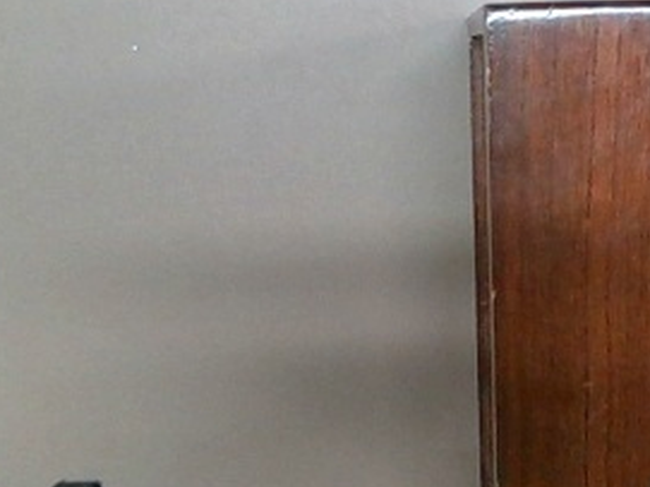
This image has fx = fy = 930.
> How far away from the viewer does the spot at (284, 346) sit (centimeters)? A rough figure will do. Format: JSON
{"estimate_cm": 60}
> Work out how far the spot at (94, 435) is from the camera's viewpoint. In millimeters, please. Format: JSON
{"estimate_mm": 626}
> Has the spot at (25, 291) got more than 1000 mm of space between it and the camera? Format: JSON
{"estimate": false}
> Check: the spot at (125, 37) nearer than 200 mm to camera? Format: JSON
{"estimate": false}
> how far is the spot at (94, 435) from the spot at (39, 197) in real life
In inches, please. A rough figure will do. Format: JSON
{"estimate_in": 6}
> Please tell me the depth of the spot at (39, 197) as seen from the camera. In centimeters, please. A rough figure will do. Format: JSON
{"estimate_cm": 60}
